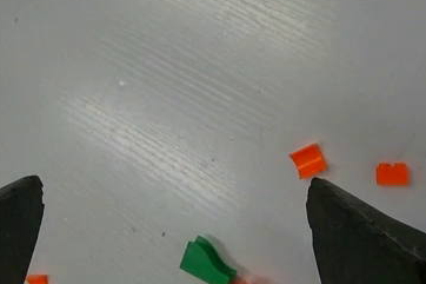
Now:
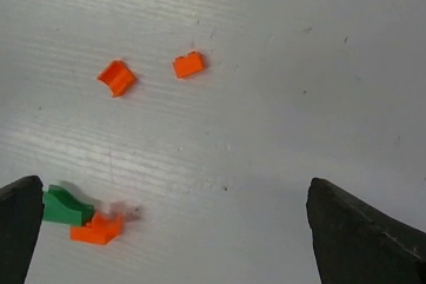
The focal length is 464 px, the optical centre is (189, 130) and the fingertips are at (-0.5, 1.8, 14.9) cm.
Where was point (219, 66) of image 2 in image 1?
[423, 186]
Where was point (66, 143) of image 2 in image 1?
[229, 202]
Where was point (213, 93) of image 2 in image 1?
[407, 210]
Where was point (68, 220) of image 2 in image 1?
[212, 281]
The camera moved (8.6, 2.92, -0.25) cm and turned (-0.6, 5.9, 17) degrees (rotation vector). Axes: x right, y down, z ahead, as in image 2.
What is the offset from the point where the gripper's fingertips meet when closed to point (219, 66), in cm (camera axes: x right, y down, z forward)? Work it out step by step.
In image 1: (423, 186)
Lens distortion: small
With the camera's turn undone = (423, 186) rotated by (0.6, -5.9, -17) degrees = (371, 118)
Shift in x = 371 − 219 = 152 px
Pixels from centre = 371 − 189 = 182 px
Depth = (focal length × move right − pixels from centre × move ahead) ÷ shift = (464 × 8.6 − 182 × (-0.25)) ÷ 152 = (3990.4 − (-45.5)) ÷ 152 = 4035.9 ÷ 152 = 26.6 cm
Right of the camera = (x − centre x) × depth ÷ focal length = (219 − 189) × 26.6 ÷ 464 = 1.7 cm
Down from the camera = (y − centre y) × depth ÷ focal length = (66 − 130) × 26.6 ÷ 464 = -3.7 cm
Offset = (right, down, depth) − fingertips = (1.7, -3.7, 26.6) − (-0.5, 1.8, 14.9) = (2.2, -5.5, 11.7) cm
Would closing now pinch that exact spot? no
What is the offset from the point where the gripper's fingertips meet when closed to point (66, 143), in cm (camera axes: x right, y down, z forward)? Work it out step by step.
In image 1: (229, 202)
Lens distortion: small
With the camera's turn undone = (229, 202) rotated by (0.6, -5.9, -17) degrees = (200, 189)
Shift in x = 200 − 66 = 134 px
Pixels from centre = 200 − 189 = 11 px
Depth = (focal length × move right − pixels from centre × move ahead) ÷ shift = (464 × 8.6 − 11 × (-0.25)) ÷ 134 = (3990.4 − (-2.75)) ÷ 134 = 3993.15 ÷ 134 = 29.8 cm
Right of the camera = (x − centre x) × depth ÷ focal length = (66 − 189) × 29.8 ÷ 464 = -7.9 cm
Down from the camera = (y − centre y) × depth ÷ focal length = (143 − 130) × 29.8 ÷ 464 = 0.8 cm
Offset = (right, down, depth) − fingertips = (-7.9, 0.8, 29.8) − (-0.5, 1.8, 14.9) = (-7.4, -1.0, 14.9) cm
Would closing now pinch that exact spot? no
